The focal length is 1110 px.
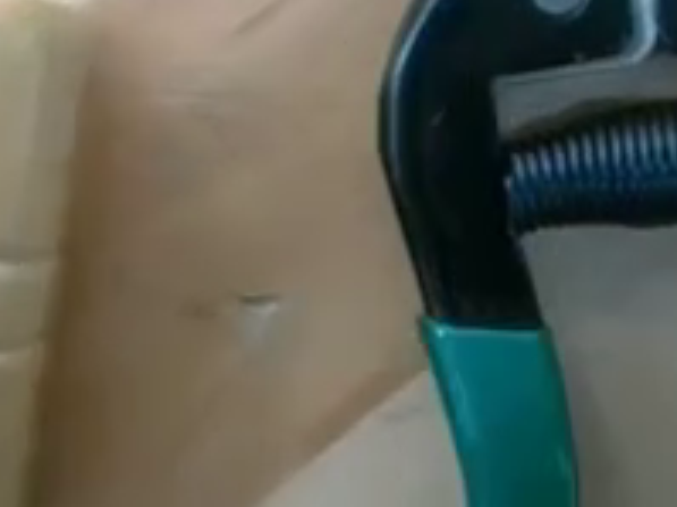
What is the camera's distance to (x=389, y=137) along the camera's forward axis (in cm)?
9.1

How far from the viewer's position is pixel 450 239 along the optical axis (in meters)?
0.090

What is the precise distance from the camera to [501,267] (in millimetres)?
90

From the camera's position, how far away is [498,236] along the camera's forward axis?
9.0 cm

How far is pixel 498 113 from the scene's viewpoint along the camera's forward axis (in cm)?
9.1

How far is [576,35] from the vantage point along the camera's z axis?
0.089 meters
